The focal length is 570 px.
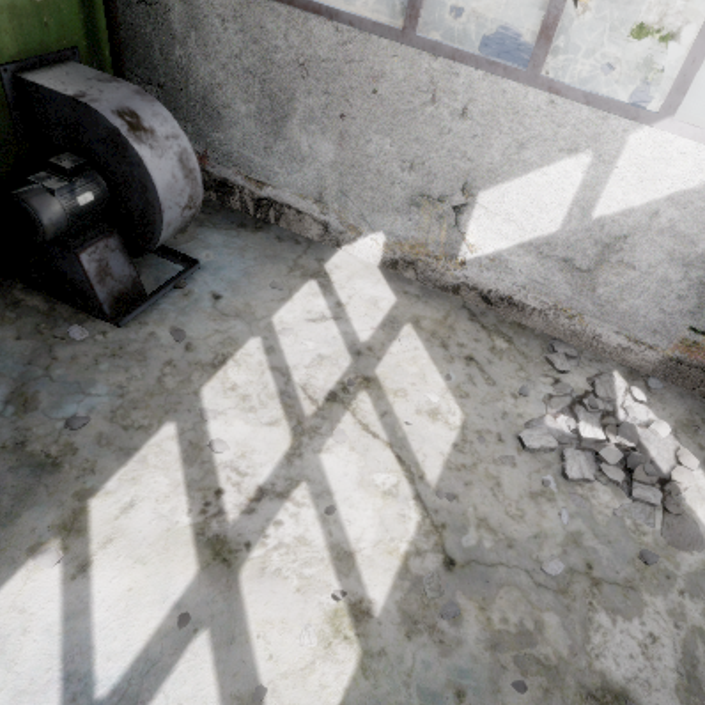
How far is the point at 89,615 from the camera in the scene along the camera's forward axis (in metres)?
3.93

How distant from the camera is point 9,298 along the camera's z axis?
6.11 metres

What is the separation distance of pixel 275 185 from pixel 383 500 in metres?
4.54

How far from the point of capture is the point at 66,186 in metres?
5.35

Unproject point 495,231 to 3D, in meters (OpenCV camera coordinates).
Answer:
(1.68, -1.40, 6.57)

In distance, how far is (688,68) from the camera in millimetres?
4952

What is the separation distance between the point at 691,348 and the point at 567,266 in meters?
1.72

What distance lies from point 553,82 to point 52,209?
15.7ft

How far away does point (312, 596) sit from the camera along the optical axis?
13.8 ft

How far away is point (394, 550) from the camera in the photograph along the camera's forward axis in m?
4.57

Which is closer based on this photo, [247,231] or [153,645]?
[153,645]

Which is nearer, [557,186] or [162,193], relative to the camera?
[162,193]

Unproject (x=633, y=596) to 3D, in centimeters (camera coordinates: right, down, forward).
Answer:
(237, 205, 453)

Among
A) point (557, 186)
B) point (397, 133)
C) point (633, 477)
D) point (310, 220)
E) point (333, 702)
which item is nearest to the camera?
point (333, 702)

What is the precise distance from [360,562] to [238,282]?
3.74 meters

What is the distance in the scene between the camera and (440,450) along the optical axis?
213 inches

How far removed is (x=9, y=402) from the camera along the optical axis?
5.14m

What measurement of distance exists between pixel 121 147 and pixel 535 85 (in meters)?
3.97

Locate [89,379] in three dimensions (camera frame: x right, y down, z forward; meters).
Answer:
(-2.43, 0.27, 5.46)

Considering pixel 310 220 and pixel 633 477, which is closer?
pixel 633 477

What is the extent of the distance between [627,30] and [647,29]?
0.88 metres

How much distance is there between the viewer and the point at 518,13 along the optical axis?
2157 centimetres

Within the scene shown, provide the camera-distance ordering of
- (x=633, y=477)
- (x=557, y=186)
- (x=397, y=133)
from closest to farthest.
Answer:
(x=633, y=477) < (x=557, y=186) < (x=397, y=133)
